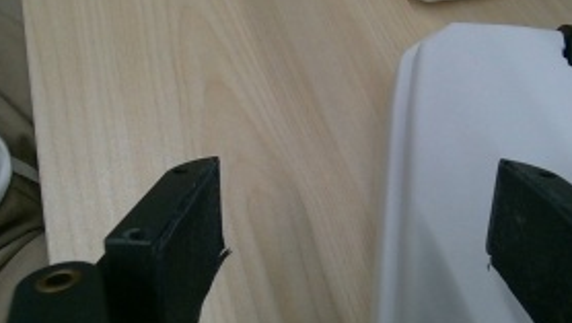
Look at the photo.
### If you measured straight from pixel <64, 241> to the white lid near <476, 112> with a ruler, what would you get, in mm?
147

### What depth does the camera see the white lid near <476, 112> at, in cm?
14.4

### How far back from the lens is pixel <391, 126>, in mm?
155

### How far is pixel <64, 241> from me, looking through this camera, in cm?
16.0

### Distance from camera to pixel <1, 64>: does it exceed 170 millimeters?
yes

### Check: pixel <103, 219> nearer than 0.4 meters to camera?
yes

